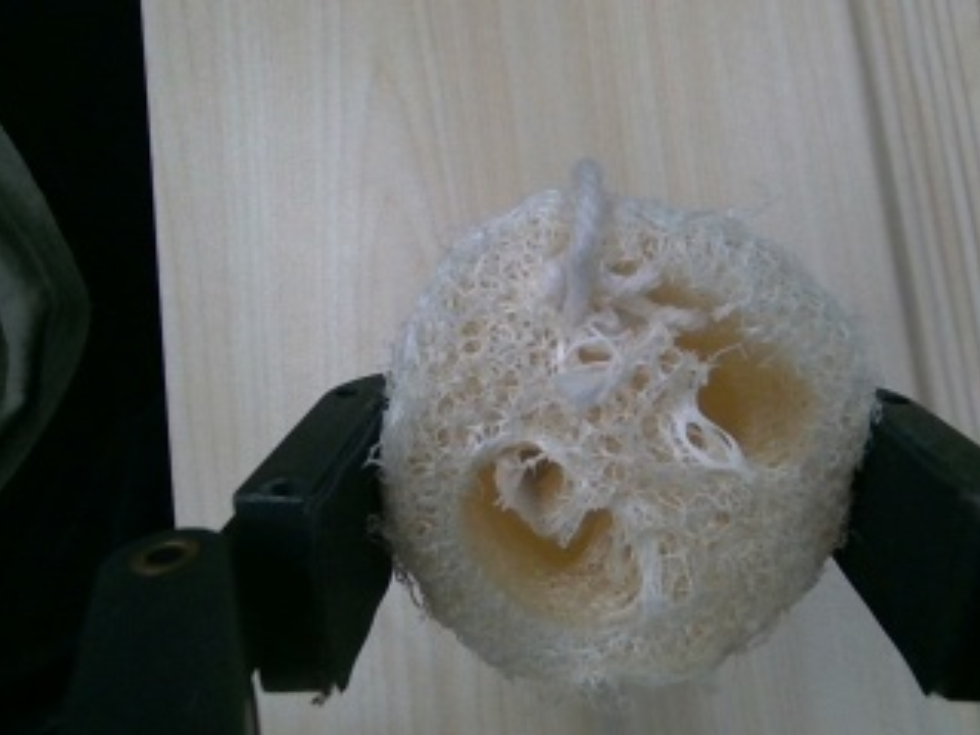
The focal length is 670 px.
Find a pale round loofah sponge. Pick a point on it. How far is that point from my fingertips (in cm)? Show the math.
Where the fingertips would meet: at (596, 406), depth ≈ 11.2 cm
Pale round loofah sponge: at (632, 375), depth ≈ 6.8 cm
Ahead = object depth − fingertip depth = 6.8 − 11.2 = -4.4 cm
Right of the fingertips ≈ 0.0 cm
Down from the fingertips ≈ -0.6 cm
Distance = √(ahead² + right² + down²) = √((-4.4)² + 0.0² + (-0.6)²) = 4.4 cm
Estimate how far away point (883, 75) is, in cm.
19.0
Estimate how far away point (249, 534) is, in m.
0.063
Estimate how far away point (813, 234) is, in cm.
18.6
